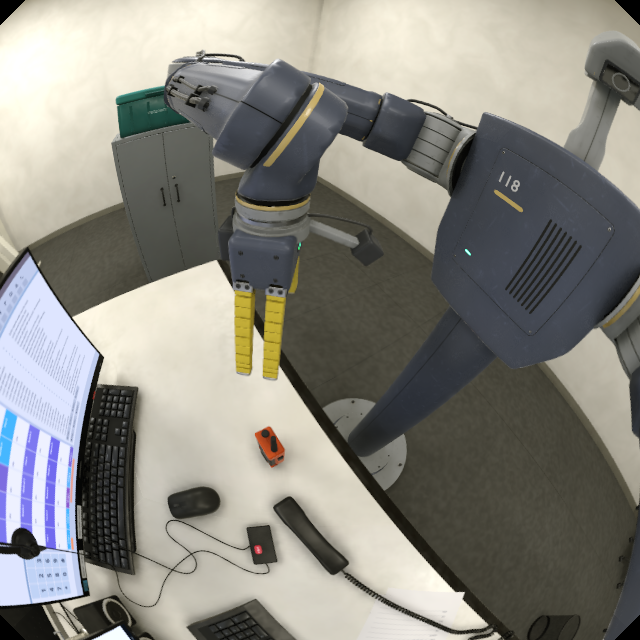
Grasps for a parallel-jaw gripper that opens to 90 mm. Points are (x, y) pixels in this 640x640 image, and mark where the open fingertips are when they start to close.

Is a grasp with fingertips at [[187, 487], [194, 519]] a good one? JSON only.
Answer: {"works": true}

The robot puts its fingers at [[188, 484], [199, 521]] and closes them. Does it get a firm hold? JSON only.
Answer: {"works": true}

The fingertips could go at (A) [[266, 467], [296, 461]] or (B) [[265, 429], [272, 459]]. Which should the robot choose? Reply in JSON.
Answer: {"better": "B", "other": "misses"}

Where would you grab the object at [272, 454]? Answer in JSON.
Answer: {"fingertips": [[255, 445], [284, 429]]}

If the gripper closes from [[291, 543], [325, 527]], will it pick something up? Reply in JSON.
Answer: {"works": true}

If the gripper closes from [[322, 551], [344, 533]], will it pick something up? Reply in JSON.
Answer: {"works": false, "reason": "finger_hits_object"}

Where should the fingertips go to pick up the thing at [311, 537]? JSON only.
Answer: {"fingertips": [[297, 544], [322, 528]]}

